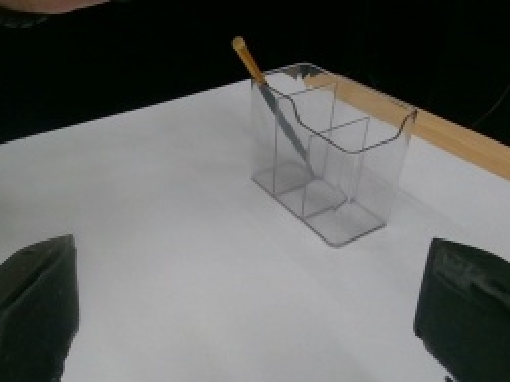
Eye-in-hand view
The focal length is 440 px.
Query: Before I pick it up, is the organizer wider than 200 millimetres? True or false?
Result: false
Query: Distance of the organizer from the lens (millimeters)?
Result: 316
